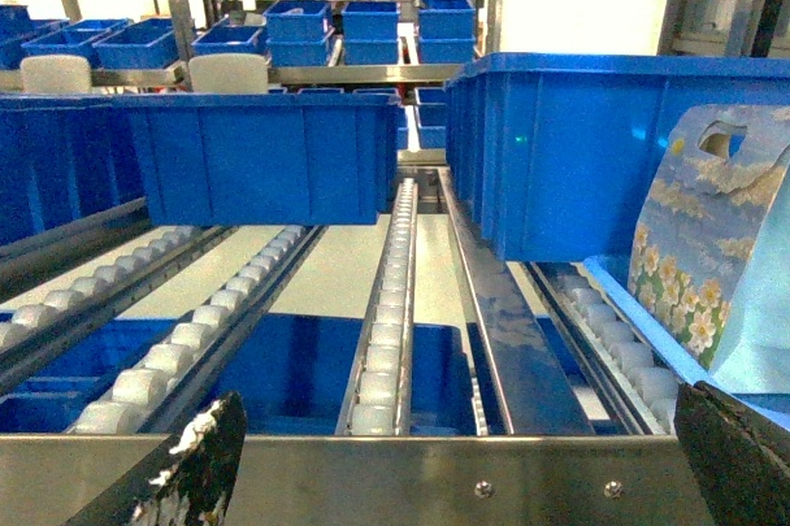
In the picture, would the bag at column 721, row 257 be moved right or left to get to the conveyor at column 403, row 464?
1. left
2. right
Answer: 1.
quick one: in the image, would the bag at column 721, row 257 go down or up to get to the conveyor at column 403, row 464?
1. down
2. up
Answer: 1.
